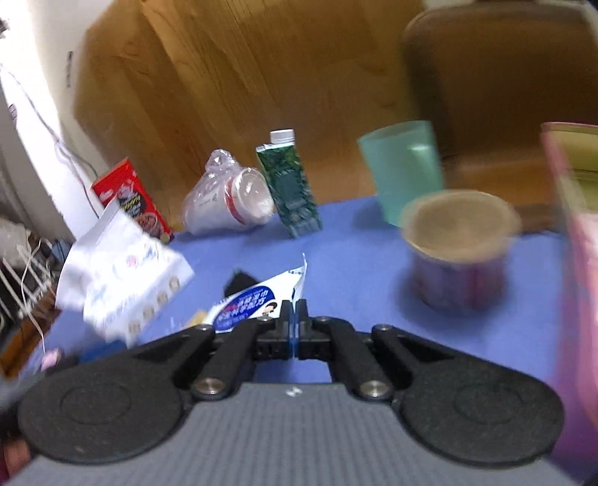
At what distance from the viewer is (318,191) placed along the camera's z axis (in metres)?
0.45

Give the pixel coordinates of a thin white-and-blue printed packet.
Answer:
(254,305)

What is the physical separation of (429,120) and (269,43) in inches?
10.37

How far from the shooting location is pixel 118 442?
34 mm

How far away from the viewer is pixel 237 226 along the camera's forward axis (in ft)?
1.39

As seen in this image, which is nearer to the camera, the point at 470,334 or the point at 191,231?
the point at 470,334

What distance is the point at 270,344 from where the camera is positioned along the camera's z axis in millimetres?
89

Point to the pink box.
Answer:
[576,261]

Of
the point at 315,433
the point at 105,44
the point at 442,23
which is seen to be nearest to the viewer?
the point at 315,433

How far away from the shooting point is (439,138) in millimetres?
334

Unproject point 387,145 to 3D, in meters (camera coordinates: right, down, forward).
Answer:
(0.096, -0.094, 0.256)

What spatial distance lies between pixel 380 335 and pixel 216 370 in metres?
0.05

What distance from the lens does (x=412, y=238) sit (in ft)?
0.58

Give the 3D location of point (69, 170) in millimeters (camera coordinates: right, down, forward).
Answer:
(-658, -210, 619)

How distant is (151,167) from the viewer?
58.2 cm

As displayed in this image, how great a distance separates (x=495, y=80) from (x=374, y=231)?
27.1 cm

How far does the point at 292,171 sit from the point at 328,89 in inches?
6.27

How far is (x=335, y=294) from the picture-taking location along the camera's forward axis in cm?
23.7

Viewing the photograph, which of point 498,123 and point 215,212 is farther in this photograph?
point 215,212
